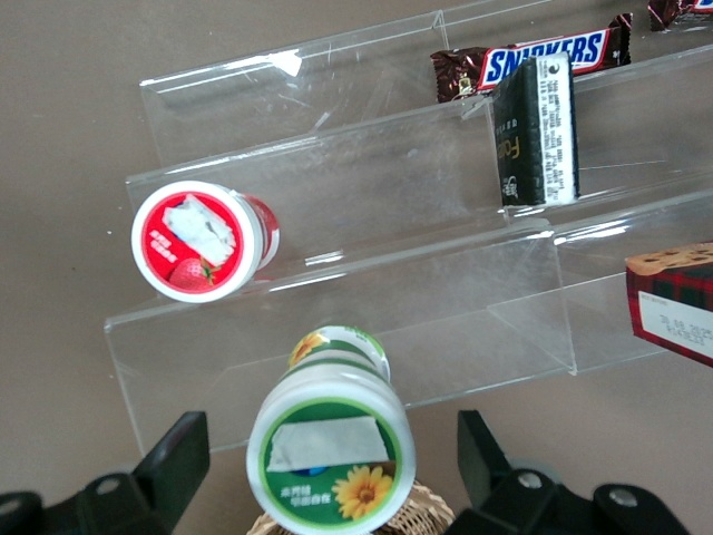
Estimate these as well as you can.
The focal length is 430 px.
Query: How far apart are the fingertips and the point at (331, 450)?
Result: 0.9 inches
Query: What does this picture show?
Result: It shows a gripper's view of a clear tiered stand with sweets and small packaged goods on and around it.
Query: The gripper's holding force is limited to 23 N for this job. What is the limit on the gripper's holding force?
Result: The holding force is limited to 23 N.
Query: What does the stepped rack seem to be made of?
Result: Clear plastic, probably acrylic
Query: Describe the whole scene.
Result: A clear plastic stepped rack stands on a plain grey-brown surface and holds snack items, including Snickers bars, a dark little box, a tartan-patterned box and a tub with a red strawberry lid. A white tub with a green lid showing a yellow flower is near the bottom of the view, above part of a woven basket. Two black gripper fingers reach in from the lower corners.
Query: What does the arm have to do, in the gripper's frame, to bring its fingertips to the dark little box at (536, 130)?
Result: 3.8 inches right; 4.5 inches up; 3.0 inches forward
